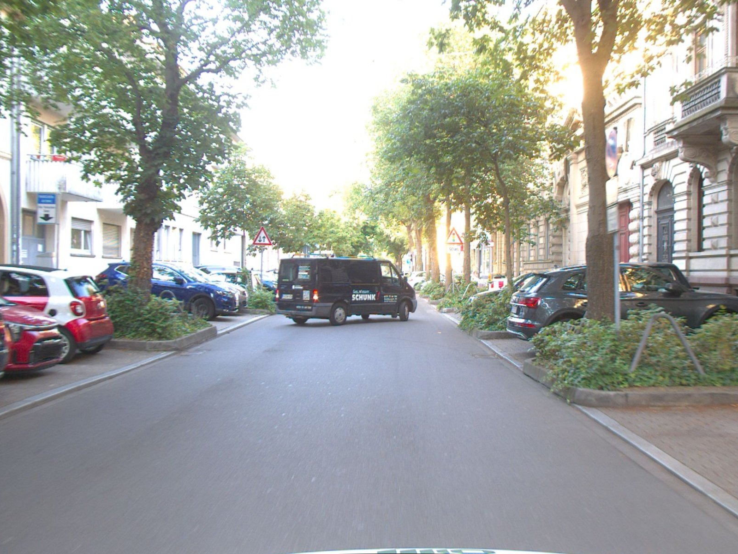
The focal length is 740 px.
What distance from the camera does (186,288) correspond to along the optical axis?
75.0ft

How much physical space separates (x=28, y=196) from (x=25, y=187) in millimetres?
411

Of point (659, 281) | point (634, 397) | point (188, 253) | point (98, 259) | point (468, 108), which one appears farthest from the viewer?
point (188, 253)

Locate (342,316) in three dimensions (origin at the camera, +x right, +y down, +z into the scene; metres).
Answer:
(-0.78, 1.14, 22.36)

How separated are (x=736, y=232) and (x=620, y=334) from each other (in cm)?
1119

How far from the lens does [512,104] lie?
737 inches

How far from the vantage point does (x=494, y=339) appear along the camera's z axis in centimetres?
1763

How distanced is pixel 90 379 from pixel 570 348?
708 centimetres

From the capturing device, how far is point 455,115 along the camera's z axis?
65.6 ft

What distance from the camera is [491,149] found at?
746 inches

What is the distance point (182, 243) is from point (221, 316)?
1740 centimetres

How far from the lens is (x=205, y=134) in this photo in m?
16.1

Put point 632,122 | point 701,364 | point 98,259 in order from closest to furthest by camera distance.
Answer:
point 701,364 → point 632,122 → point 98,259

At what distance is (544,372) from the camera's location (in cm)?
1103

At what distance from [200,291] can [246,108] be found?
7061 mm

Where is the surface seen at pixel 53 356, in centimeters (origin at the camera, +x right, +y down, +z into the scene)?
(-469, 112, 1129)

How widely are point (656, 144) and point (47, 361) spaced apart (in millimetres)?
19607

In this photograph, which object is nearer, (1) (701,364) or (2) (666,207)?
(1) (701,364)

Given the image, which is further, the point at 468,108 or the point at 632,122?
the point at 632,122

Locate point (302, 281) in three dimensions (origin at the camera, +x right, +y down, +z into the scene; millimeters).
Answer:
(-1980, 134, 22490)

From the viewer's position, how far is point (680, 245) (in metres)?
21.8

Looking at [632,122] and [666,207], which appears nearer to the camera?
[666,207]

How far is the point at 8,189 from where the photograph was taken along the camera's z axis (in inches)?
871
